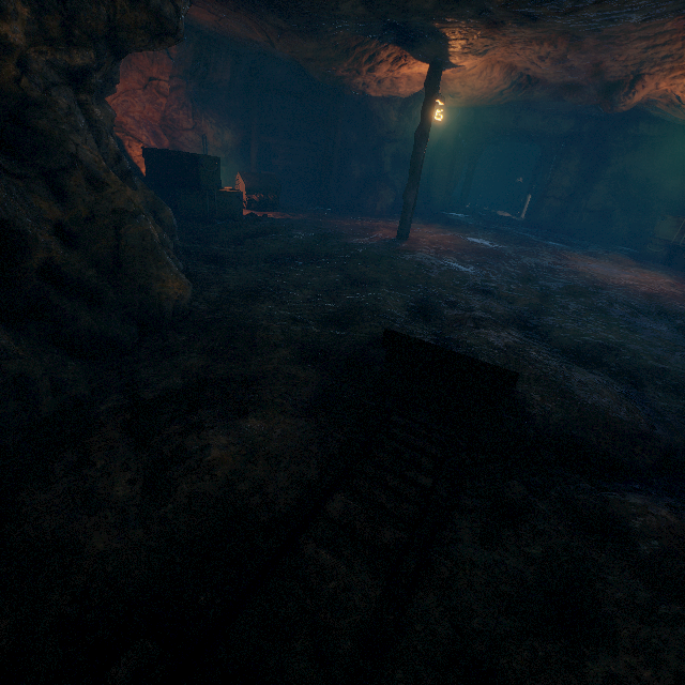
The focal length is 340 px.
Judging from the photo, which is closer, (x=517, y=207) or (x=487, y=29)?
(x=487, y=29)

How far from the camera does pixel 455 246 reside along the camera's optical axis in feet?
37.5

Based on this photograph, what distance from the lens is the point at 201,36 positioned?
11.4 meters

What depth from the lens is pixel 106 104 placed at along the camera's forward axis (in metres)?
7.02

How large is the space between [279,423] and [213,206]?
9.80 m

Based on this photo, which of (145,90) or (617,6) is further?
(145,90)

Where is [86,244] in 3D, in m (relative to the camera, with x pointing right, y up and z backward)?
(-2.99, 1.14, -3.99)

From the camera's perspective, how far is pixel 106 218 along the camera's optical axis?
4246 millimetres

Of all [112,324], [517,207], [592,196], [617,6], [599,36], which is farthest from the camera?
[517,207]

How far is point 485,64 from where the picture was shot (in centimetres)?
1094

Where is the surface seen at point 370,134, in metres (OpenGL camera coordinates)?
(1.32, 9.65, -15.88)

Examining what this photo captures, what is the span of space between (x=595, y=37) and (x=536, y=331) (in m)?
8.01

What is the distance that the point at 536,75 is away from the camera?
10.9 meters

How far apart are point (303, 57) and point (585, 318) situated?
9736mm

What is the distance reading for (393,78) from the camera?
1170cm

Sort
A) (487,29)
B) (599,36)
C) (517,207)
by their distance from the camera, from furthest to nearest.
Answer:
(517,207)
(599,36)
(487,29)

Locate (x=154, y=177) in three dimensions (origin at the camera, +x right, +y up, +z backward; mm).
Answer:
(-5699, 5017, -10391)

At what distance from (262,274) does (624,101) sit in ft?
39.8

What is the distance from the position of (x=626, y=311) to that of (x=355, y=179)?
12.8m

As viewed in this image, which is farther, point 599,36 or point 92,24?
point 599,36

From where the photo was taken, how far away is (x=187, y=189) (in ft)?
33.0

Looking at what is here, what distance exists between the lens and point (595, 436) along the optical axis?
3.33m

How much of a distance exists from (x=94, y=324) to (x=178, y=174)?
27.6 ft
